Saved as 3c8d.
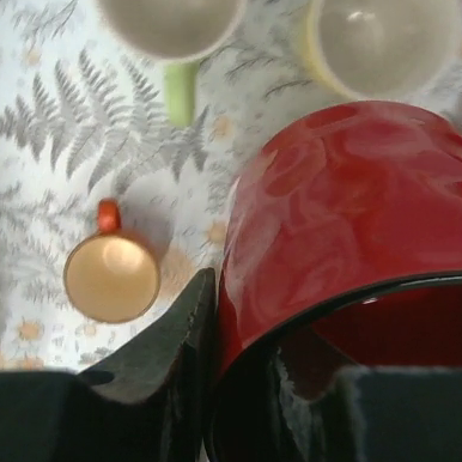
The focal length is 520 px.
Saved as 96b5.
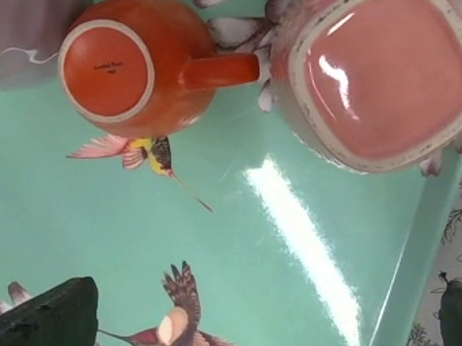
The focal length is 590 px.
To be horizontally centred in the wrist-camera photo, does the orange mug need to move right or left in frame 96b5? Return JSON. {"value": "right"}
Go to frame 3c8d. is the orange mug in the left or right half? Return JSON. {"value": "left"}
